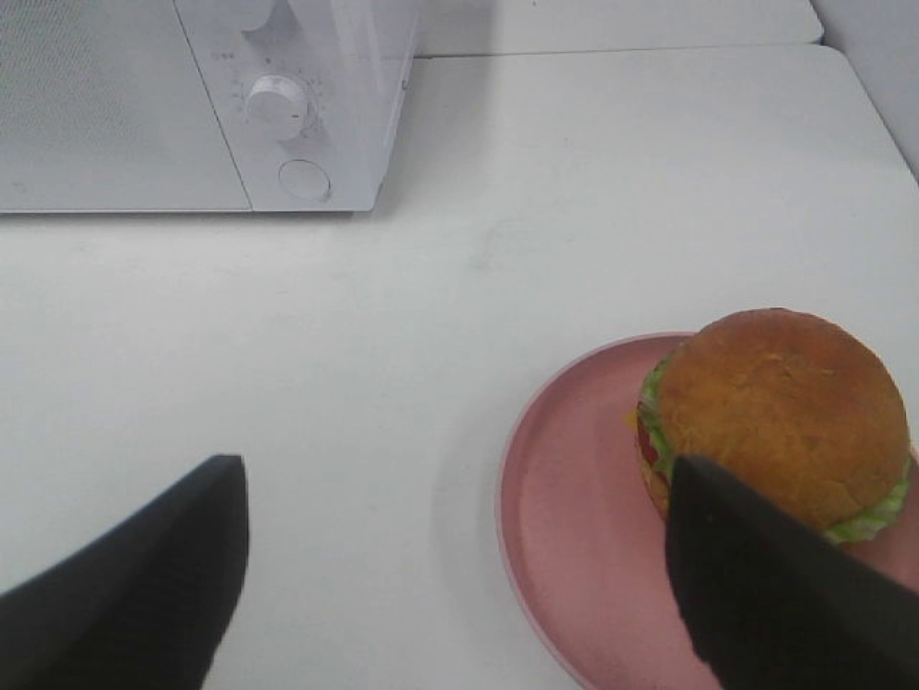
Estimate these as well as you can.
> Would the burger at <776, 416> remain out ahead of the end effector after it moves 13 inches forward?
nope
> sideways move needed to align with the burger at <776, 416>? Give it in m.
Approximately 0.130 metres right.
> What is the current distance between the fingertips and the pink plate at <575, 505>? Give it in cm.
Estimated at 26.8 centimetres.
